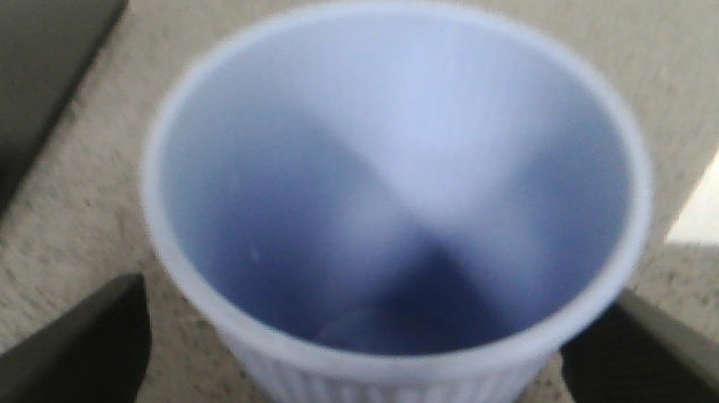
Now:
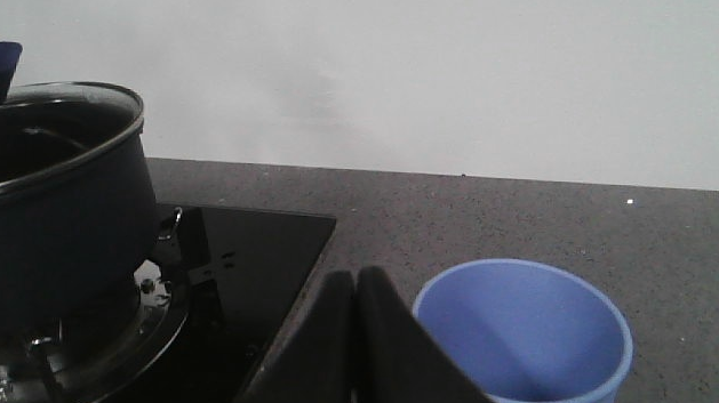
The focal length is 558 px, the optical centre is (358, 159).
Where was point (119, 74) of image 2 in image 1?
out of view
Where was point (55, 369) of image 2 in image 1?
out of view
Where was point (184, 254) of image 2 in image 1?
out of view
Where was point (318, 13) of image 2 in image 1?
out of view
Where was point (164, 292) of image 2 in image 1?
out of view
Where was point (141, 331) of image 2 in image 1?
out of view
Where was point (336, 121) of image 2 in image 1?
out of view
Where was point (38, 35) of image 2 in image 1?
out of view
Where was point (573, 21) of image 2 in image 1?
out of view
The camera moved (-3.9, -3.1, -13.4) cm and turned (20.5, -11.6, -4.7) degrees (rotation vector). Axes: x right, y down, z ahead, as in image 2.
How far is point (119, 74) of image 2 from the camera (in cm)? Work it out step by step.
Same point in image 1: out of view, so can't triangulate
Estimated depth ≈ 60.4 cm
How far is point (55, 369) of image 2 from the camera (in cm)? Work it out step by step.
Same point in image 1: out of view, so can't triangulate
Estimated depth ≈ 33.1 cm
